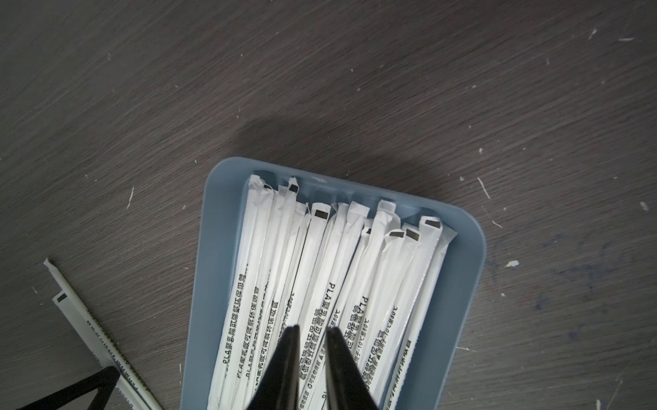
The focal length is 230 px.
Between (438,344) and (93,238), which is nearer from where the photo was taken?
(438,344)

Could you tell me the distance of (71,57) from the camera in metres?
0.225

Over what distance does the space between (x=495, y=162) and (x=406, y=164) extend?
0.059 meters

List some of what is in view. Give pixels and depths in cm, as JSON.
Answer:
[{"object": "straw-filled storage box", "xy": [462, 283], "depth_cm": 15.1}]

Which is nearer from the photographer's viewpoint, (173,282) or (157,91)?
(157,91)

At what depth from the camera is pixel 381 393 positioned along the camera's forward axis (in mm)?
188

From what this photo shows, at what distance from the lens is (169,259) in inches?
9.14

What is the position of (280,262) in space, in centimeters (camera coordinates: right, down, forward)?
(-3.2, 4.4, 19.0)

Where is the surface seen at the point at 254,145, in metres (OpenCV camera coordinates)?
(-0.055, -0.049, 0.197)

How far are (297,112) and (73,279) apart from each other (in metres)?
0.316

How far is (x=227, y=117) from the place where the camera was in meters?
0.198

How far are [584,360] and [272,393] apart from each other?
0.234 meters

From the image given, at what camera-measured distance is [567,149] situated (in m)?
0.151

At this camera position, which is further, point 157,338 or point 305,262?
point 157,338

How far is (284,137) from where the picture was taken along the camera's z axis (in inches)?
7.49

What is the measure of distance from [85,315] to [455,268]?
393 mm

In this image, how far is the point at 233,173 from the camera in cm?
17.1

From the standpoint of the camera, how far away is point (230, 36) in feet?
0.619
